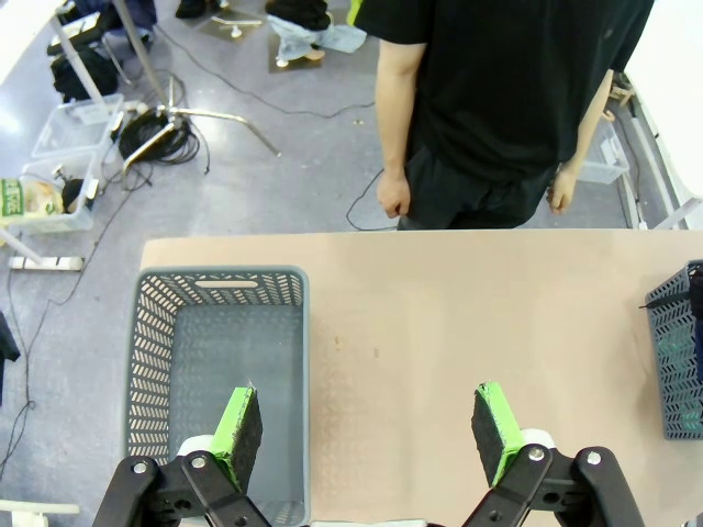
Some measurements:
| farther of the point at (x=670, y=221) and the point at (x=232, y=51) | The point at (x=232, y=51). |
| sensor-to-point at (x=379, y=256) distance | 60.4 cm. |
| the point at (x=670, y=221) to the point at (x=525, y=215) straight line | 69.7 cm. |
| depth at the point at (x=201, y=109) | 182.6 cm. |
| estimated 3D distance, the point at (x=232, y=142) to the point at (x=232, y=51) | 74.2 cm. |
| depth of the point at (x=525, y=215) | 83.5 cm. |
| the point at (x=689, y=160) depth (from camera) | 72.2 cm. |
